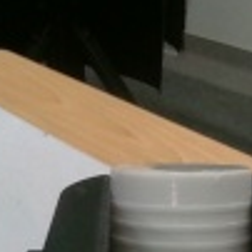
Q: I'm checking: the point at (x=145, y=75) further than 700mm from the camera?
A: Yes.
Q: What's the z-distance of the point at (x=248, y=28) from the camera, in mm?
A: ~1797mm.
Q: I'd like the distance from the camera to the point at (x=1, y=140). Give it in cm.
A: ~43.4cm.
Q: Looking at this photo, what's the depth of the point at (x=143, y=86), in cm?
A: ~177.9cm.
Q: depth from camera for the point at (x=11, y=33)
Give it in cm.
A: ~135.9cm.
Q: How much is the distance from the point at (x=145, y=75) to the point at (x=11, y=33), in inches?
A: ~16.9in.
